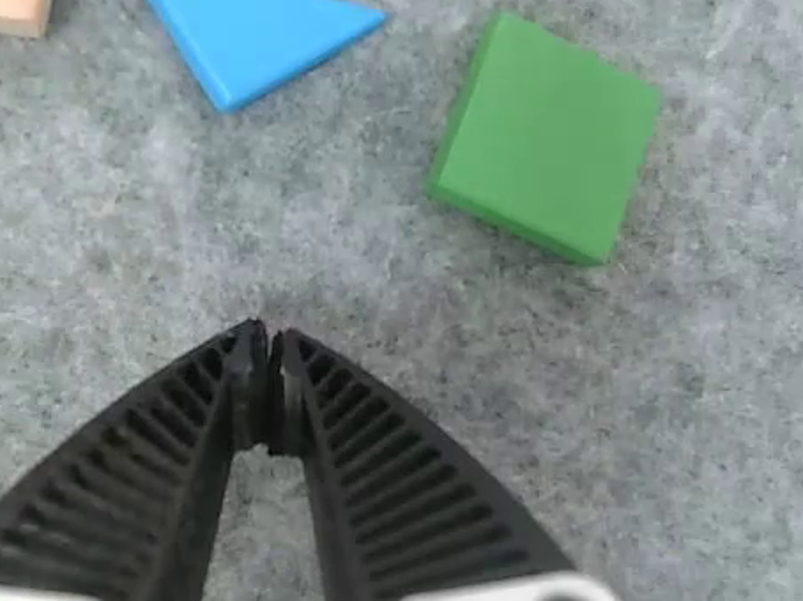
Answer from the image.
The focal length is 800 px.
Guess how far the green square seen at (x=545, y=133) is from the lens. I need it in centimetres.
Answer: 14.3 cm from the camera.
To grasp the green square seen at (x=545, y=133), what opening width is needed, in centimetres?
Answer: Just about 3.6 cm.
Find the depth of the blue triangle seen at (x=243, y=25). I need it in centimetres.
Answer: I'd estimate 13.6 cm.
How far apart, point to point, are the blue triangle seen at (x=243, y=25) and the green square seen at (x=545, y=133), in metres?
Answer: Just about 0.057 m.
